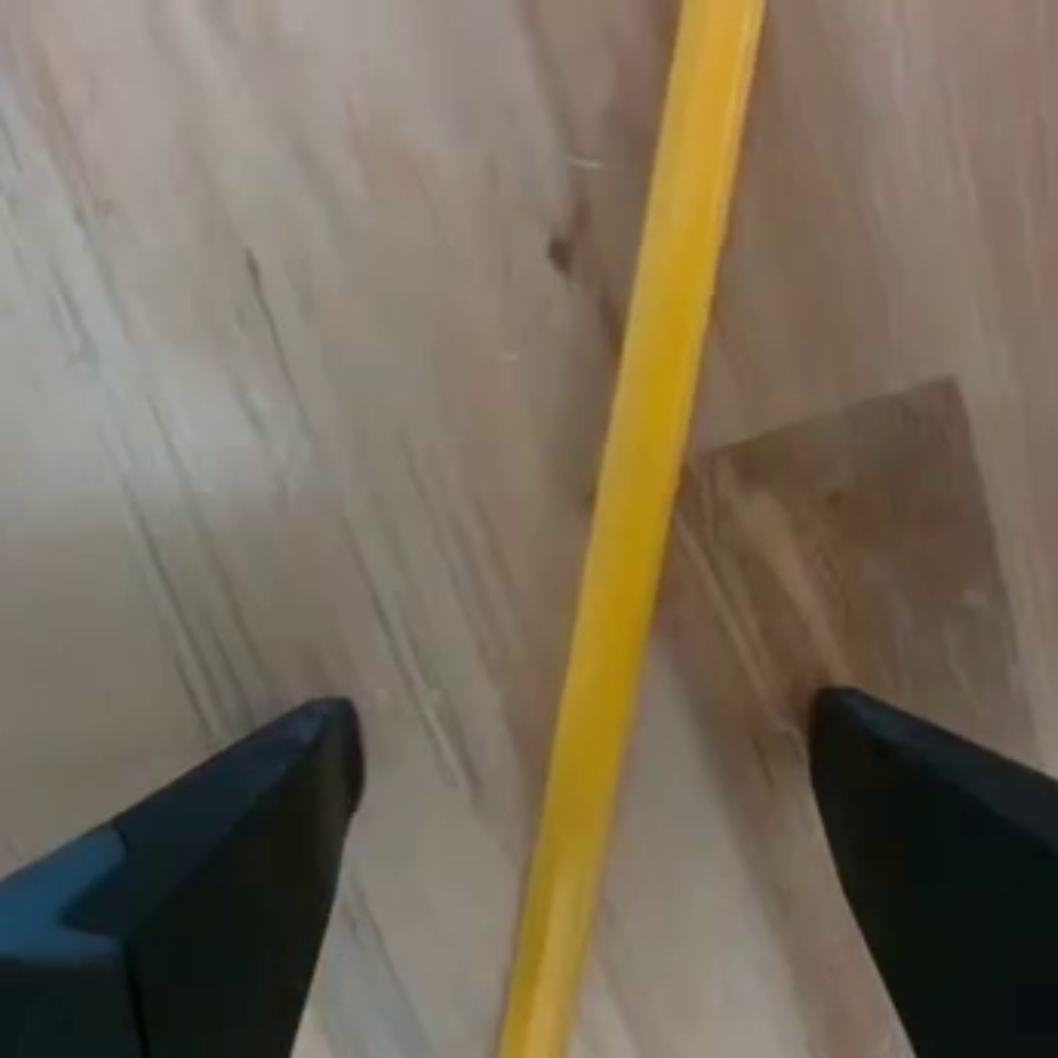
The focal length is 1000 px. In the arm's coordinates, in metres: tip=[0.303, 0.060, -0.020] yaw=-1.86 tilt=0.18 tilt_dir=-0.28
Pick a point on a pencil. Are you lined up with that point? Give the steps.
Pencil: at (638, 524)
Going straight down, the gripper lands at: (569, 738)
Error right in the image ≈ 0.006 m
Error up in the image ≈ 0.026 m
Image right, in the arm's axes = (cos(yaw), sin(yaw)) = (cos(-1.86), sin(-1.86)) = (-0.285, -0.958)
Image up, in the arm's axes = (-sin(yaw), cos(yaw)) = (0.958, -0.285)
Move = error right × image right + error up × image up = 0.006 × (-0.285, -0.958) + 0.026 × (0.958, -0.285) = (0.023, -0.013) m
Goal = tip + move = (0.303, 0.060) + (0.023, -0.013) = (0.326, 0.047) m
Length of the move = √(0.023² + (-0.013)²) = 0.026 m
Lined up (within 0.02 m)? 0.026 ≥ 0.02, so no
